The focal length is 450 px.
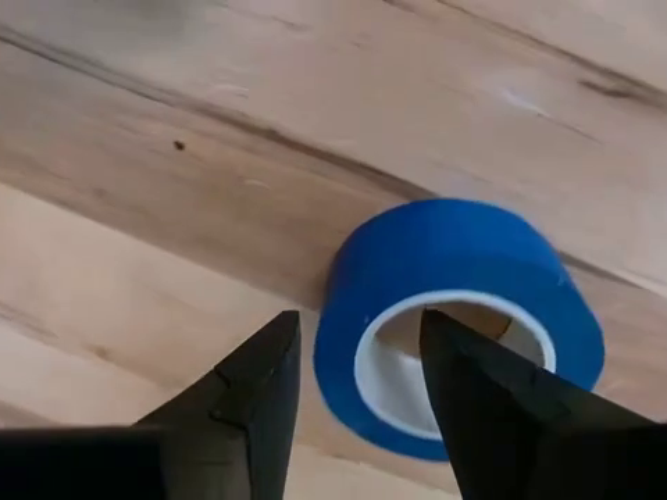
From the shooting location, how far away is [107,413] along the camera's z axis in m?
0.159

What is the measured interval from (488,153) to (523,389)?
5.3 centimetres

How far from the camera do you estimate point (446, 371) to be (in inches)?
3.45

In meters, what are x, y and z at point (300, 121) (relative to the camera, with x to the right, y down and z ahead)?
(-0.007, -0.029, 0.100)

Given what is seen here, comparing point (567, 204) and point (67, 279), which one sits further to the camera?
point (67, 279)

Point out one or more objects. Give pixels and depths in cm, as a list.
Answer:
- blue tape roll (481,264): 9.0 cm

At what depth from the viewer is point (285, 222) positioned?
0.371 ft

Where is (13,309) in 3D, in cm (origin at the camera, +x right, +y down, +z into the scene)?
(-10.1, 1.9, 13.8)

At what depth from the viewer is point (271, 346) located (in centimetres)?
8.4

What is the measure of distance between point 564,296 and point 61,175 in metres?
0.122

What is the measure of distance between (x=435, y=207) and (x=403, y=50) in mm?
34

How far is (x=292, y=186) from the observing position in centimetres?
10.8

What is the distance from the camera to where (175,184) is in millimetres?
110

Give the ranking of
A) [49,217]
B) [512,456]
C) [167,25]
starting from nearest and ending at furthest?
1. [512,456]
2. [167,25]
3. [49,217]

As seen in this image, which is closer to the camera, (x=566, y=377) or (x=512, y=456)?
(x=512, y=456)

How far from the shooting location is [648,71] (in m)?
0.088

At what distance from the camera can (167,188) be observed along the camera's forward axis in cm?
11.1
